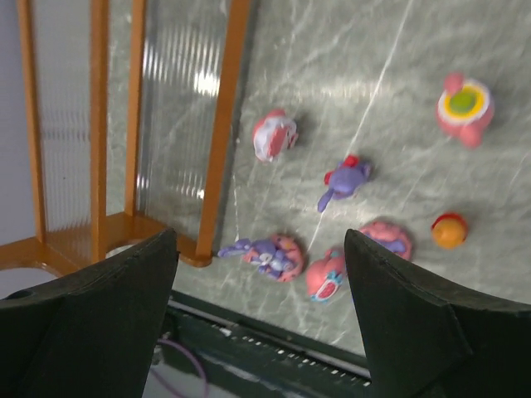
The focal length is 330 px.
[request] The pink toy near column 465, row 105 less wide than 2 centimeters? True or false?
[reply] False.
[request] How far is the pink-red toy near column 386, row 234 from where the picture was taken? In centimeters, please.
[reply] 32.4 centimeters.
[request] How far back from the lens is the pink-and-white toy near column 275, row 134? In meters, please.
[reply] 0.331 meters.
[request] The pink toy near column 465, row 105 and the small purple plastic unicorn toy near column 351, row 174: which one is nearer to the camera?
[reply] The pink toy.
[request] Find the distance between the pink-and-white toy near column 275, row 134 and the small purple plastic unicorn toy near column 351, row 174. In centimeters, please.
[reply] 8.5 centimeters.
